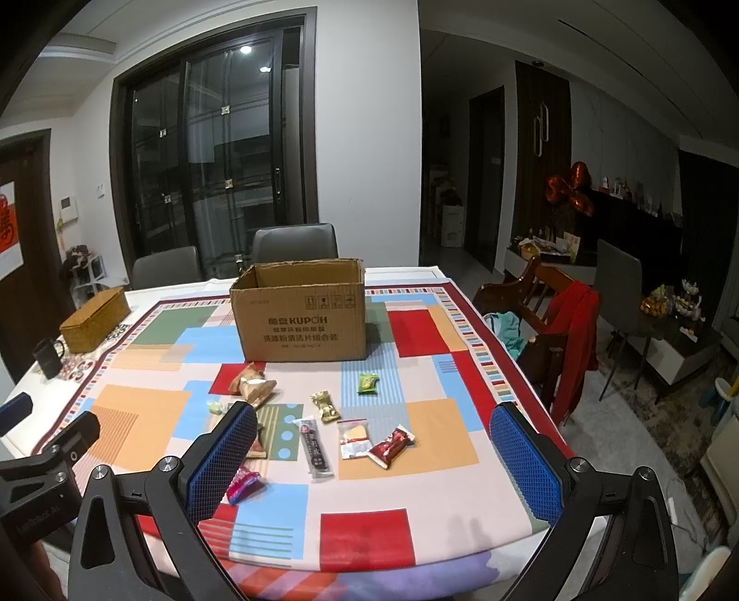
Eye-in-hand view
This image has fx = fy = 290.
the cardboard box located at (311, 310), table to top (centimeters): 15.3
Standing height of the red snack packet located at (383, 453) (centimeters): 1.7
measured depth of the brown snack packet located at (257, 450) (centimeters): 33.1
